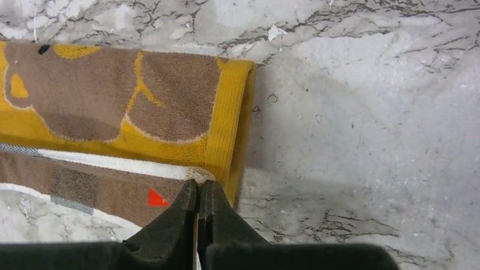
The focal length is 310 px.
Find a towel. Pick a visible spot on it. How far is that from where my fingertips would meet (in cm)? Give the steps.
Where the fingertips would meet: pixel (203, 186), depth ≈ 14.9 cm
Towel: pixel (82, 125), depth ≈ 22.2 cm
Forward = object depth - fingertip depth = 22.2 - 14.9 = 7.3 cm
Right of the fingertips ≈ -9.0 cm
Down from the fingertips ≈ -3.4 cm
Distance = sqrt(forward^2 + right^2 + down^2) = sqrt(7.3^2 + (-9.0)^2 + (-3.4)^2) = 12.1 cm
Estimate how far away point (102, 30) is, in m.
0.224
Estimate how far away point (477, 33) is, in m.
0.144
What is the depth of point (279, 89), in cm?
18.2
